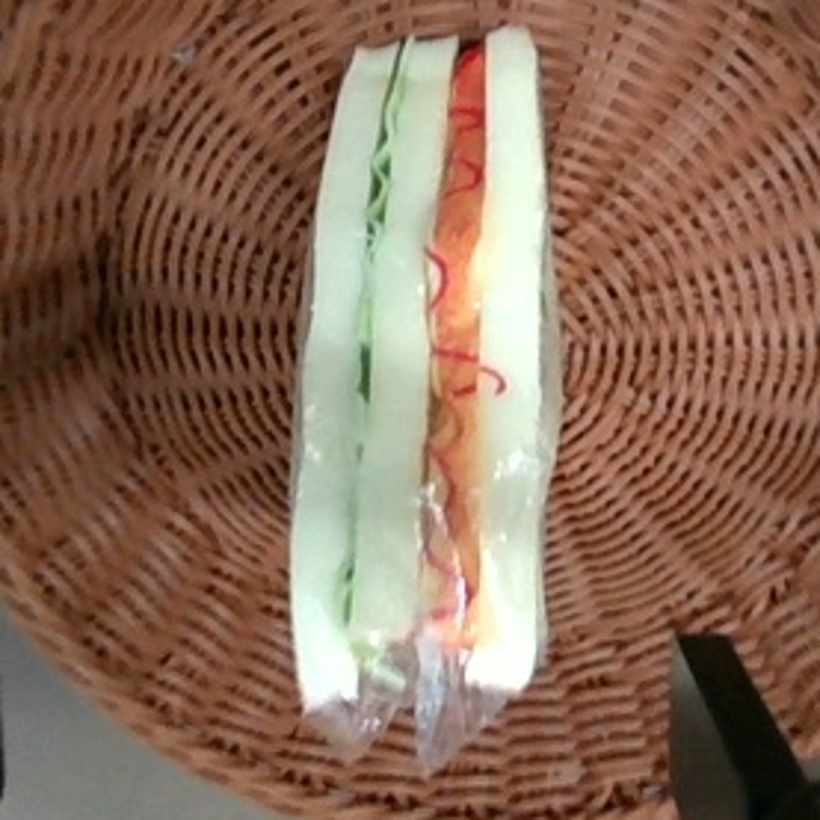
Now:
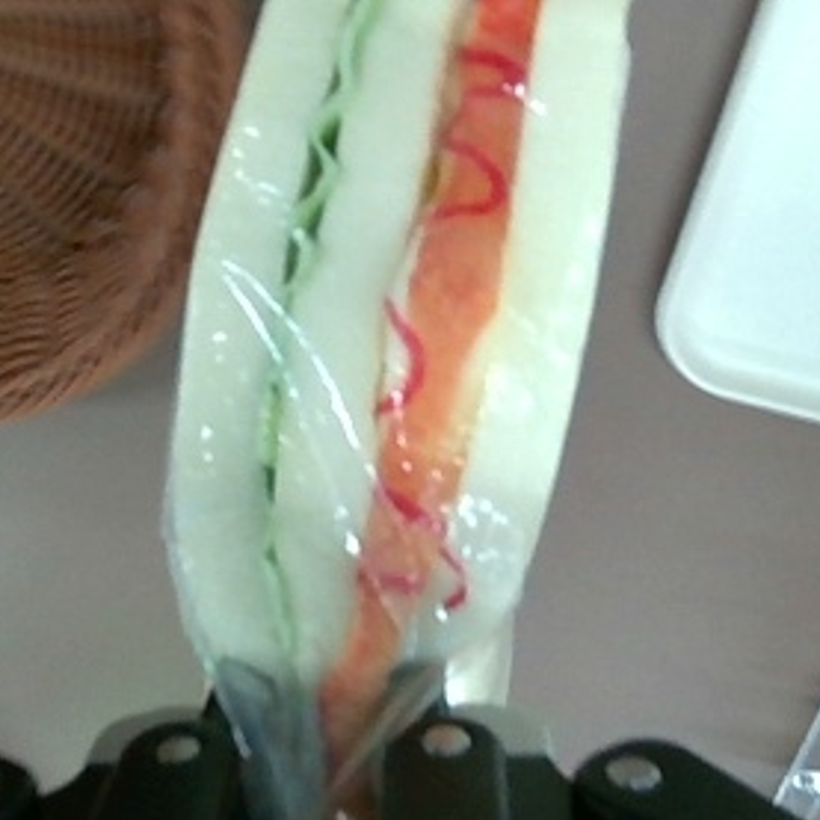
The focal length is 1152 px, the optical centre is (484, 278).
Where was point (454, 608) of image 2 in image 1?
moved
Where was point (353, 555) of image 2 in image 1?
moved
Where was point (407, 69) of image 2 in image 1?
moved
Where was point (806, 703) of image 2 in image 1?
out of view
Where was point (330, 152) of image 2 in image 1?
moved
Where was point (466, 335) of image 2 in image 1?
moved
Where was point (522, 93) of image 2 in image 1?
moved
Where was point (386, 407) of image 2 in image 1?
moved
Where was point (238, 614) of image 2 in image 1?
moved
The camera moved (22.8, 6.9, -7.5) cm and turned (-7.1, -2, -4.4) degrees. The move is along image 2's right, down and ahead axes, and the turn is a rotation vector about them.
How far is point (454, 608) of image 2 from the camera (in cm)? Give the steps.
Same point in image 1: it moved, so can't triangulate
Depth by eye ≈ 13.2 cm
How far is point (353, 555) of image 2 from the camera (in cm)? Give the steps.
Same point in image 1: it moved, so can't triangulate
Depth by eye ≈ 13.1 cm
